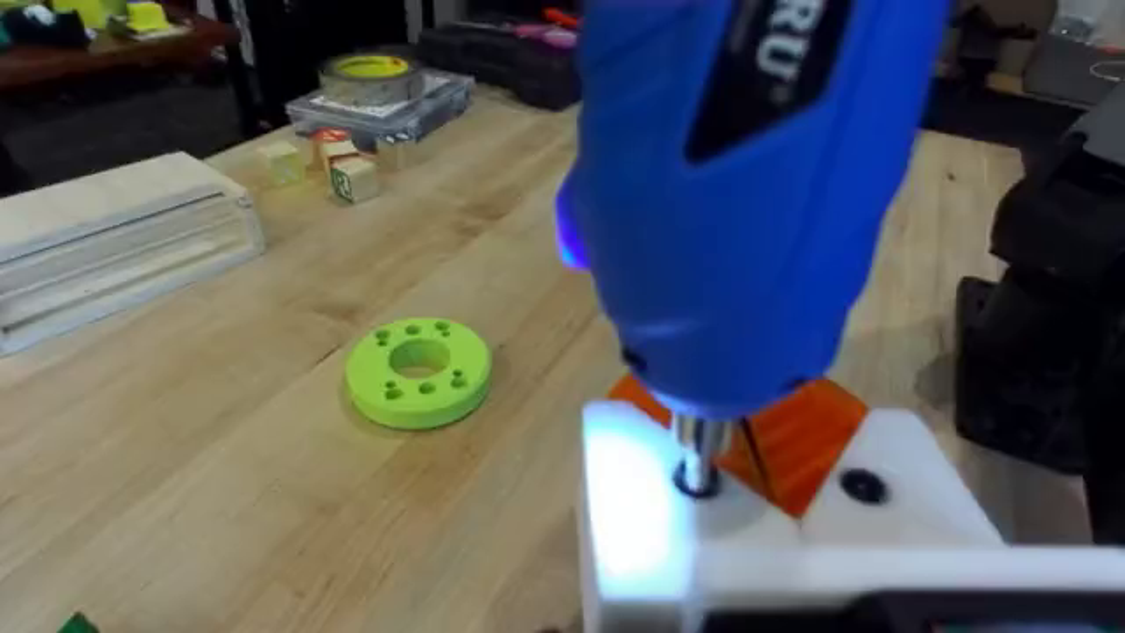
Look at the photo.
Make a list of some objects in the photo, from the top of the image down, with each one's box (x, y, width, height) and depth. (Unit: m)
- blue electric screwdriver: [559, 0, 390, 492]; 0.075 m
- tape roll: [320, 53, 104, 54]; 0.678 m
- wooden letter block: [311, 128, 39, 41]; 0.630 m
- wooden letter block: [376, 135, 41, 37]; 0.642 m
- wooden letter block: [258, 142, 48, 43]; 0.598 m
- wooden box: [0, 153, 264, 202]; 0.438 m
- wooden letter block: [330, 158, 48, 46]; 0.575 m
- green plastic ring: [345, 318, 145, 111]; 0.409 m

